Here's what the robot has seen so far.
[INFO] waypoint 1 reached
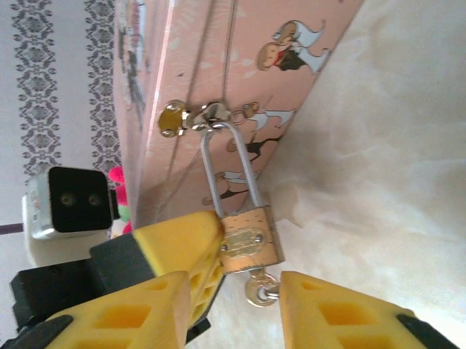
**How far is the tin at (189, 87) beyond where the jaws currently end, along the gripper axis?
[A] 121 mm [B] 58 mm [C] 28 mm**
[B]

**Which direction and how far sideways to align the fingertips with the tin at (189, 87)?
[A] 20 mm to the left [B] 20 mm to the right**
[A]

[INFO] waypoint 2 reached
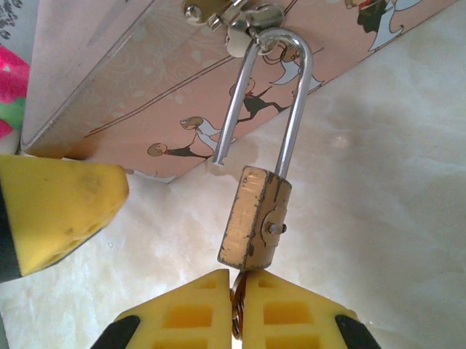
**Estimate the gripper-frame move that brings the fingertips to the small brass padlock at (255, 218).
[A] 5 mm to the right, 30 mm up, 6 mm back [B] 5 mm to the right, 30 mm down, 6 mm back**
[A]

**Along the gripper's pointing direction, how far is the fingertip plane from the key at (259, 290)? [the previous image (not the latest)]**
13 mm.

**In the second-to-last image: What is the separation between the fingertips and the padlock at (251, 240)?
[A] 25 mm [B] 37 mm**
[A]

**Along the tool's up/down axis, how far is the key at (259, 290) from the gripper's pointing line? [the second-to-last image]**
19 mm down.

